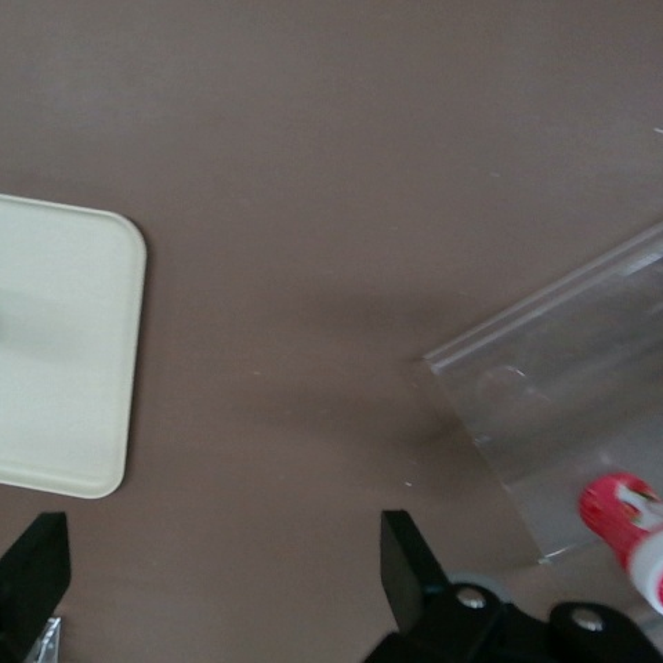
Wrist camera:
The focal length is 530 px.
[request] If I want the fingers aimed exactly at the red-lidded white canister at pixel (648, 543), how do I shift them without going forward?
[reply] Right: 238 millimeters / down: 91 millimeters.
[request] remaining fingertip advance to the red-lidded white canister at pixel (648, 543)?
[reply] Approx. 148 millimeters.
